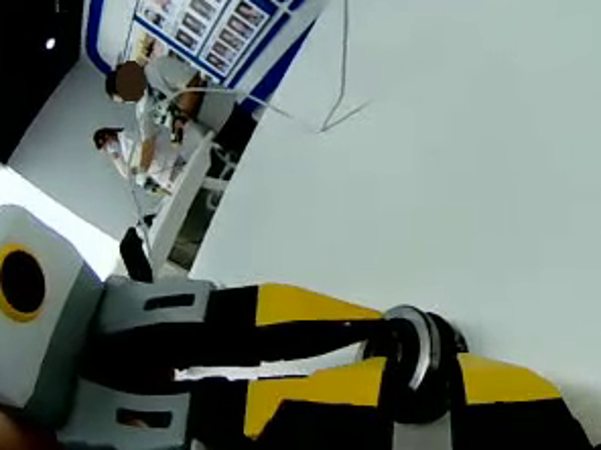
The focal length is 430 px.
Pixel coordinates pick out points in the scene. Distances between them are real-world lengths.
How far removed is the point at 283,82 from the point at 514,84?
2.189ft

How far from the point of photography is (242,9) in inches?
109.88

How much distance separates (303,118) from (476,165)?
34.6 centimetres

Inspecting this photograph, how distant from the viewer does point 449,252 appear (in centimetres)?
16.9

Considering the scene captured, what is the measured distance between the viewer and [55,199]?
4.006 metres

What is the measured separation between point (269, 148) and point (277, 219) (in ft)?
0.709

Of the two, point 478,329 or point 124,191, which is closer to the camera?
point 478,329

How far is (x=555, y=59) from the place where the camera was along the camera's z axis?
158 mm

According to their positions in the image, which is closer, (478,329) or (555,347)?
(555,347)

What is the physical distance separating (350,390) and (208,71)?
3.814m

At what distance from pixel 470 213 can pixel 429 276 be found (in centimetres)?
3.2

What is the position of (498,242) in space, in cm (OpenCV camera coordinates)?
(7.2, 0.8, 14.7)

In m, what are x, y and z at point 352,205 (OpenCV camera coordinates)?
(0.033, -0.012, 0.272)

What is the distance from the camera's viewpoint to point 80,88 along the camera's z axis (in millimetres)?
4149

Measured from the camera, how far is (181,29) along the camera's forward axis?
320.1cm

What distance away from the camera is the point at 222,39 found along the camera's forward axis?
3.145 metres

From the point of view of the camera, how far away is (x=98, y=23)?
3.543 metres

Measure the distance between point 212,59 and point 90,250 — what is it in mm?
2298

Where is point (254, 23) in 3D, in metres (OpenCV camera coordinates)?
(-0.394, -1.424, 2.876)

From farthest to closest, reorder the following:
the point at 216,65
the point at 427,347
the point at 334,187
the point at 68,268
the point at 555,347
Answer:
the point at 216,65, the point at 334,187, the point at 68,268, the point at 427,347, the point at 555,347

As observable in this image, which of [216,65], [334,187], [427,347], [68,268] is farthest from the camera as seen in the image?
[216,65]

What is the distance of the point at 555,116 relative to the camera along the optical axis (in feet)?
0.474

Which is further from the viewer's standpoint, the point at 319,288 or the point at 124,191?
the point at 124,191
